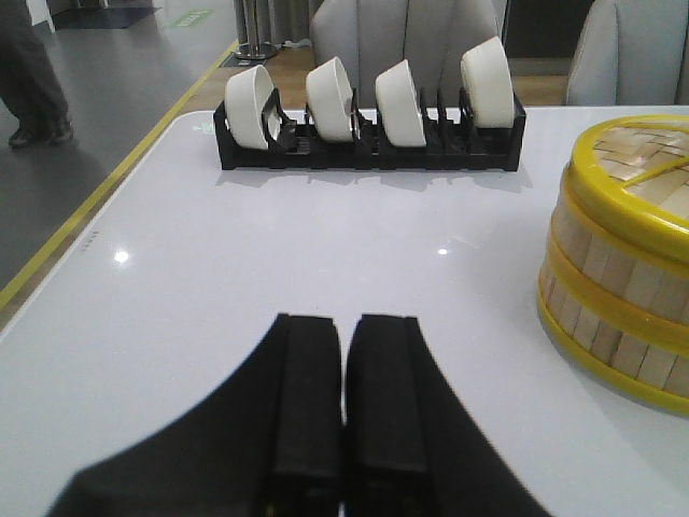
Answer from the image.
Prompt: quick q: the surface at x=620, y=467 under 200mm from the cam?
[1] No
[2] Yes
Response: [1]

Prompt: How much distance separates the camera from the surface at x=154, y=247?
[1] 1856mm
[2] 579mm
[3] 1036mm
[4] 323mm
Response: [2]

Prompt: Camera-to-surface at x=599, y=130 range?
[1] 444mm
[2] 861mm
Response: [1]

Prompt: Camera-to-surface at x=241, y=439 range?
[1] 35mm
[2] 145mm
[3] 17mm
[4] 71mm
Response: [4]

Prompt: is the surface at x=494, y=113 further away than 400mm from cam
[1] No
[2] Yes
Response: [2]

